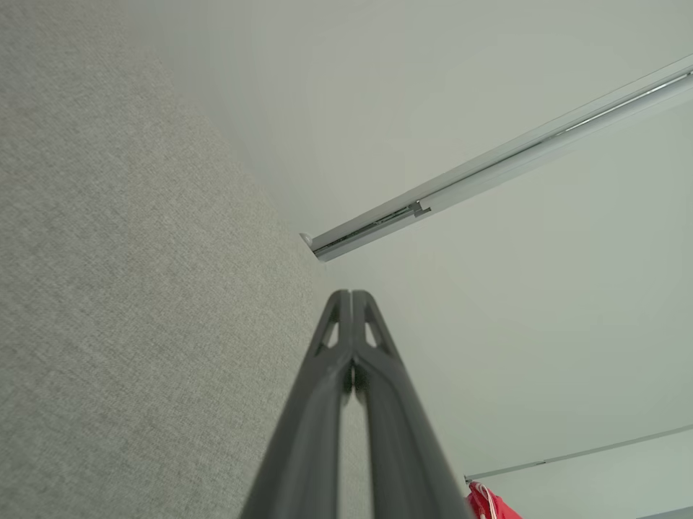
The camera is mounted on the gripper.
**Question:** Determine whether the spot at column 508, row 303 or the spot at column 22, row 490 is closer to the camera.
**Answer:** spot at column 22, row 490

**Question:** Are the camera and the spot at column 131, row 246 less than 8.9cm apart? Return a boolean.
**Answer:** False

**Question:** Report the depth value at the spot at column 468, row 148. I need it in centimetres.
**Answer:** 68.1

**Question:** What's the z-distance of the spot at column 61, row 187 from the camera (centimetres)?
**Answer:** 18.6

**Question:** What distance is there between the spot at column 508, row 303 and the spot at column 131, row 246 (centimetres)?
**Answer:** 83.2

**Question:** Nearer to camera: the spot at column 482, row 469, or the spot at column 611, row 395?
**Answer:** spot at column 611, row 395

